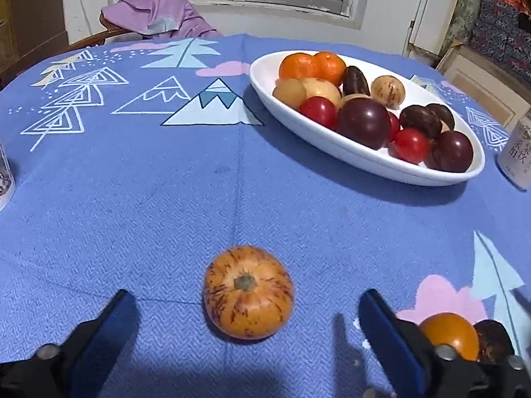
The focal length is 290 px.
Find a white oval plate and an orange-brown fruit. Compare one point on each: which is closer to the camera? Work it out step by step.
White oval plate: at (264, 71), depth ~ 27.0 cm
Orange-brown fruit: at (249, 289), depth ~ 10.9 cm
Compare the depths: 10.9 < 27.0
Closer: orange-brown fruit
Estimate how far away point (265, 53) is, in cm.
37.5
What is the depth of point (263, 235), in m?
0.16
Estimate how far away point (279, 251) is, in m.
0.16
